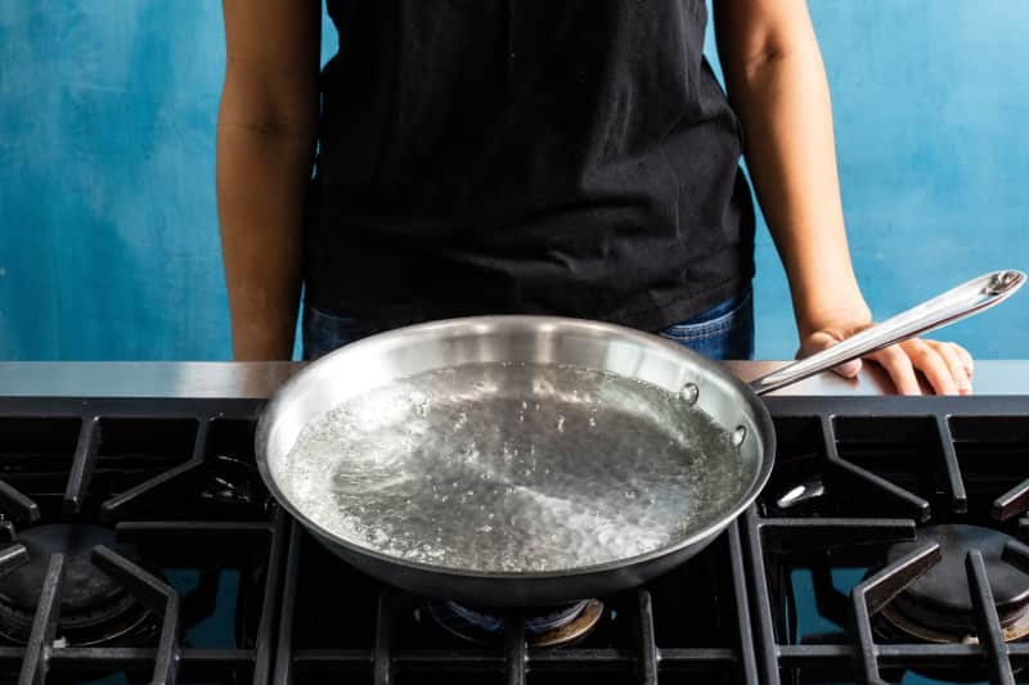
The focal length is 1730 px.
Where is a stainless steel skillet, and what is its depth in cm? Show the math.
Pixel: (539, 451)
Opposite edges: (272, 487), (1023, 282)
Apparent size = sqrt((1023 - 272)**2 + (487 - 282)**2) = 778 px
Real size ~ 48.2 cm
Distance from the camera = focal length * real size / apparent size = 1730 * 48.2 / 778 = 107.2 cm
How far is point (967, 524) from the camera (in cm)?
109.3
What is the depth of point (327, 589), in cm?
104.2
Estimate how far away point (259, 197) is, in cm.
147.6
